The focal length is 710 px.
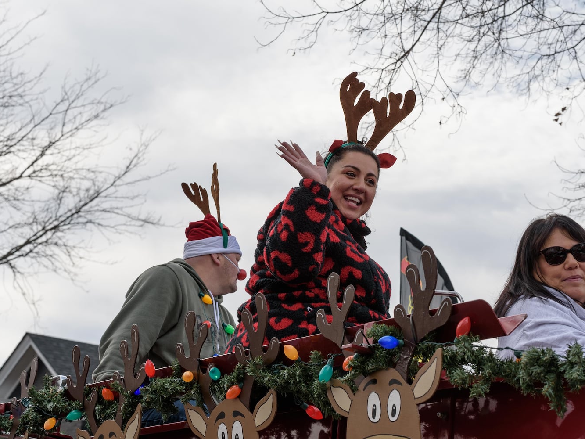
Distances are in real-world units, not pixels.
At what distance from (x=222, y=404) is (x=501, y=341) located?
3.67 ft

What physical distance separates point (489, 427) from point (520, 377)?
0.85ft

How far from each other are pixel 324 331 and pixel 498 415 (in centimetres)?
56

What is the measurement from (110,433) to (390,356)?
55.5 inches

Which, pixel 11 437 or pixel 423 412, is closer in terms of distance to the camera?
pixel 423 412

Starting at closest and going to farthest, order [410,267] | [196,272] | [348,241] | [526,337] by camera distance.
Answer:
[410,267]
[526,337]
[348,241]
[196,272]

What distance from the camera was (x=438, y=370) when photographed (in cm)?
189

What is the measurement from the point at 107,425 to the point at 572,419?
186 cm

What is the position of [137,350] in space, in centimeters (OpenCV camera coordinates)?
(-63, 53, 291)

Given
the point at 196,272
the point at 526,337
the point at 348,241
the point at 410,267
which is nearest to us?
the point at 410,267

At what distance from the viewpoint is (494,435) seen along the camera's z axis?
1990 mm

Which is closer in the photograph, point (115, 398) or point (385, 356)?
point (385, 356)

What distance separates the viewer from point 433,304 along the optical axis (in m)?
7.21

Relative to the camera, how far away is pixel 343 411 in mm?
2137

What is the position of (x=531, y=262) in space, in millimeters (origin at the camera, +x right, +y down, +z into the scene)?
(1034, 187, 3074)

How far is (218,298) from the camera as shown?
5258 mm

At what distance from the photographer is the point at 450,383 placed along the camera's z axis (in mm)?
2017

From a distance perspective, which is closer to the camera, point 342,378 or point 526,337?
point 342,378

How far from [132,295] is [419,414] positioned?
8.01 feet

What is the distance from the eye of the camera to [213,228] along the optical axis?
17.4 feet

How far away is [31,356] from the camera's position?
56.6 feet

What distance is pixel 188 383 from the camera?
269 centimetres

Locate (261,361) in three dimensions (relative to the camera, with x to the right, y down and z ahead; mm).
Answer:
(-103, 475, 2398)
